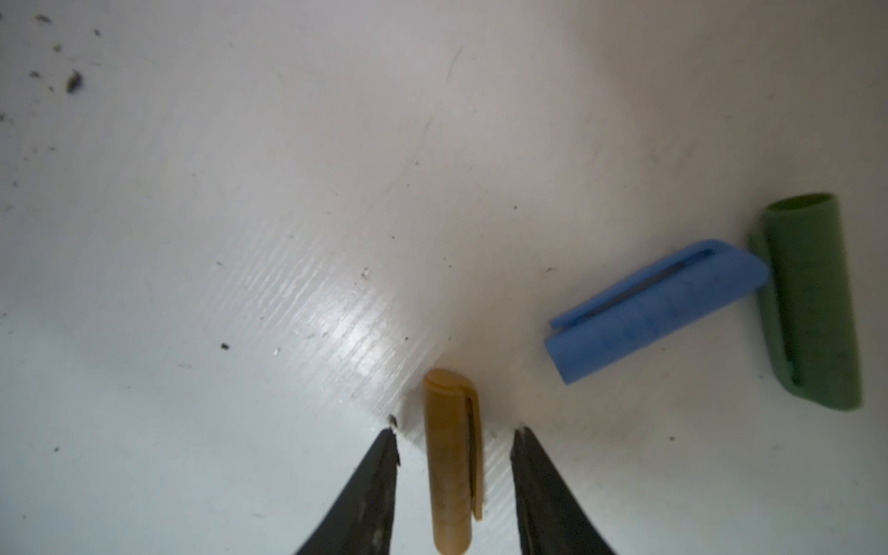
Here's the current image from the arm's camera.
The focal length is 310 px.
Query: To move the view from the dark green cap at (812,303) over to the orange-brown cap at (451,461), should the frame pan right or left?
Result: left
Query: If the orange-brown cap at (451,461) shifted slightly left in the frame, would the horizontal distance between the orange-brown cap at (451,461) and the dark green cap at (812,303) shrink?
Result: no
